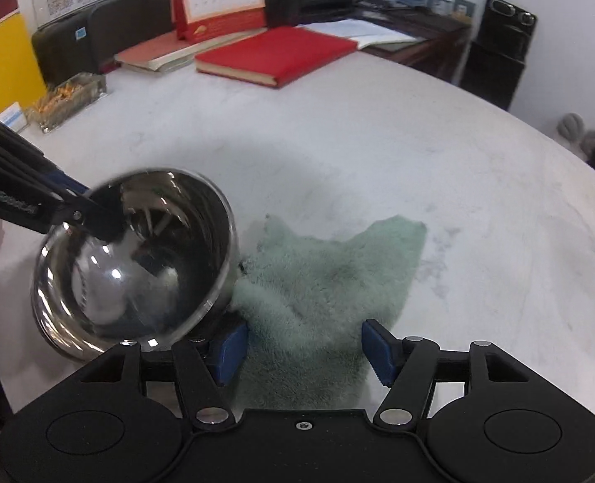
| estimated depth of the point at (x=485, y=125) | 353 millimeters. |
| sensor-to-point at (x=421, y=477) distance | 38 millimeters. |
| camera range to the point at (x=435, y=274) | 209 millimeters. |
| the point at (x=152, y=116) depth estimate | 348 millimeters. |
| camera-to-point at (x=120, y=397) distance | 56 millimeters. |
